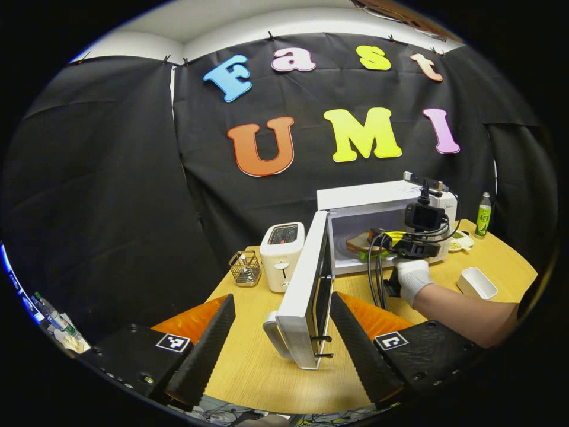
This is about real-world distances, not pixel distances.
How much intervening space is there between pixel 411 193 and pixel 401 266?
0.292 m

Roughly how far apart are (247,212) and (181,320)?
775 mm

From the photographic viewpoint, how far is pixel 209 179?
0.806 m

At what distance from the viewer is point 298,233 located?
1.751 ft

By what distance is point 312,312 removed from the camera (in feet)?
0.606

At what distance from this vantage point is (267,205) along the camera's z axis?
2.777 feet

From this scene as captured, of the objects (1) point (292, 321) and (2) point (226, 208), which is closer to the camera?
(1) point (292, 321)

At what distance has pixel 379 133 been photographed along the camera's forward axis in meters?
0.738

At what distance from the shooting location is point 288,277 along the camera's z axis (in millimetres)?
471

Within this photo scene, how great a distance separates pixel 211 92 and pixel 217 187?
1.884ft

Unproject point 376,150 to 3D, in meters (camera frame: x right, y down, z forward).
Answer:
(0.429, -0.336, 0.763)

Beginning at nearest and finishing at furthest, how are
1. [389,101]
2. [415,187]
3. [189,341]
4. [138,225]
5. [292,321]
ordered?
[189,341] → [292,321] → [415,187] → [138,225] → [389,101]

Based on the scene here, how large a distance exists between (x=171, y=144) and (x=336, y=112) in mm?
777

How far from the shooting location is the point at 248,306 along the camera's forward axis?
450 mm

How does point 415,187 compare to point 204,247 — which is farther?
point 204,247

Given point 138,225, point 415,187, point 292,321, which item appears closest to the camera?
point 292,321

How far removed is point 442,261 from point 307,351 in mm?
555

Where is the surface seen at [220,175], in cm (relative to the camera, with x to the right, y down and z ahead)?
(-29.2, -19.5, 81.1)

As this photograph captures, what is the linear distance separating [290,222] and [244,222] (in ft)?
0.702

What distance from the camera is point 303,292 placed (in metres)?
0.186

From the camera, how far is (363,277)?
1.591 ft

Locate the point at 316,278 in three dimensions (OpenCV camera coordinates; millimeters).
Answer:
(41, 93, 224)

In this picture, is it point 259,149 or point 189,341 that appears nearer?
point 189,341
